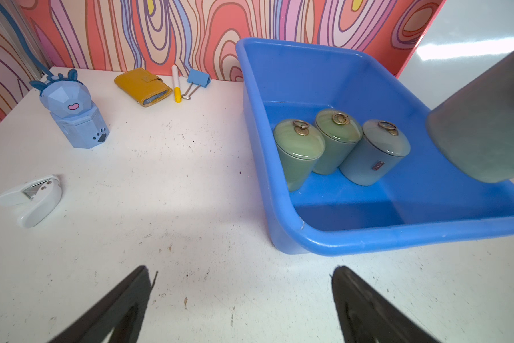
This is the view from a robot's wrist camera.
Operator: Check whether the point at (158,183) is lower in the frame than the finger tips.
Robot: no
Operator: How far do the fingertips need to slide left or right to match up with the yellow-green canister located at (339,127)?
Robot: right 15.8 cm
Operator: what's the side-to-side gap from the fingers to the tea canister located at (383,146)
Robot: right 22.4 cm
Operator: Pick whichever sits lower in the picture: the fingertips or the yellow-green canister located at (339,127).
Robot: the fingertips
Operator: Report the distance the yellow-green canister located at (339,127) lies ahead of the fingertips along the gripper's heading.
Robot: 23.7 cm
